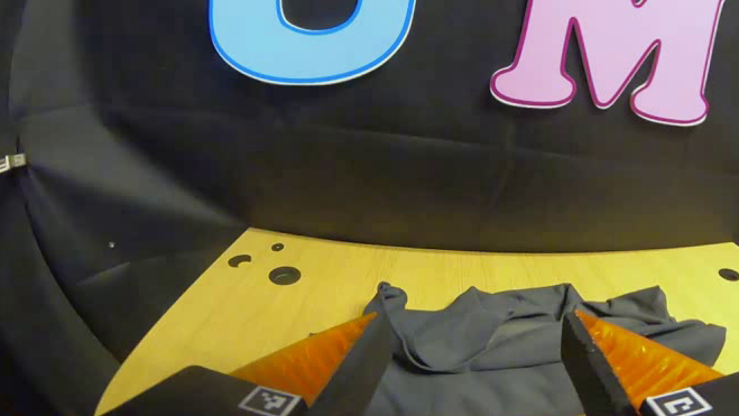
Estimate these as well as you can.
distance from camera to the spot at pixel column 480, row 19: 0.368m
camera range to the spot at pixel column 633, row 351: 0.094m
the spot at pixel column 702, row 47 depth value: 0.291m
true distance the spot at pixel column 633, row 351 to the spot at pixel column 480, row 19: 0.428m
